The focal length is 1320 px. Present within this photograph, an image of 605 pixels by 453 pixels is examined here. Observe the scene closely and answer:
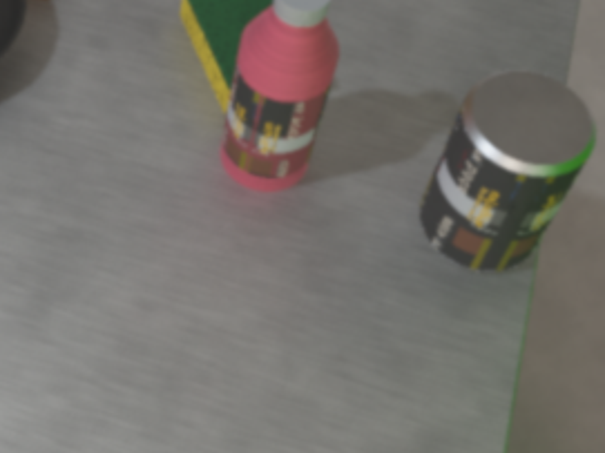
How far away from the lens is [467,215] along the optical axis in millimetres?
790

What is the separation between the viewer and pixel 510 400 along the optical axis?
788 mm

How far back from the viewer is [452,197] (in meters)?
0.79

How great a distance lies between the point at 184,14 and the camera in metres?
0.90

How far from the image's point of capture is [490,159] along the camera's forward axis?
747 mm

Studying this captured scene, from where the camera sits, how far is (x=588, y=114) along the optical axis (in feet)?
2.52
